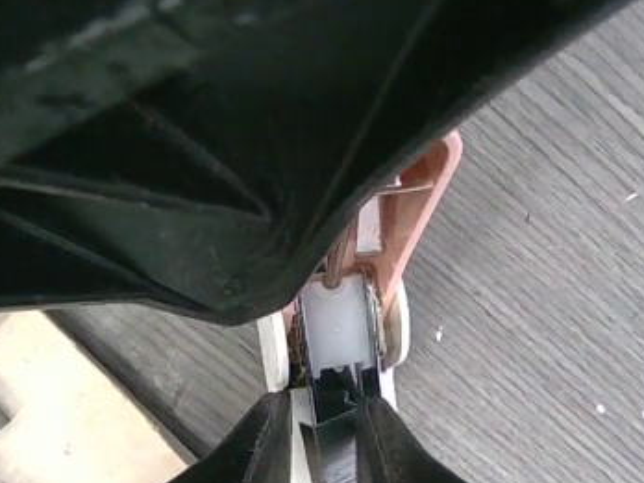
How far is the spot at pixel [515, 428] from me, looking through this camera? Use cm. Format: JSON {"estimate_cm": 17.1}
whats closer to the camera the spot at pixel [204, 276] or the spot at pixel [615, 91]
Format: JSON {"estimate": "spot at pixel [204, 276]"}
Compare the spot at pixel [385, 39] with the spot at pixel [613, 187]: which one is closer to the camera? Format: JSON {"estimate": "spot at pixel [385, 39]"}
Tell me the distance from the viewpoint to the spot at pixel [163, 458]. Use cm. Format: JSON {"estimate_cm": 15.9}
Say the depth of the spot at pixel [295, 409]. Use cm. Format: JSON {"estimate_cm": 14.8}
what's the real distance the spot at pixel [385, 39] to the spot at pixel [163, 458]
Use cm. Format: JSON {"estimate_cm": 12.2}
